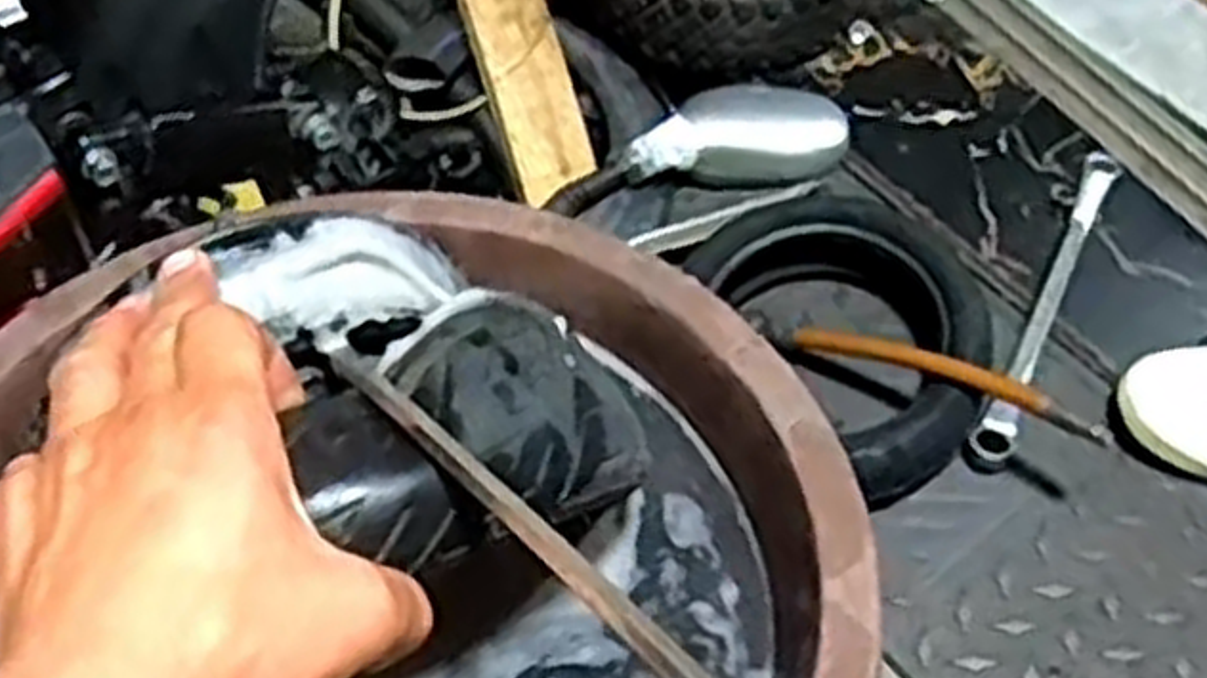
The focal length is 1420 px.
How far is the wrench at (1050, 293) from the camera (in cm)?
106.6
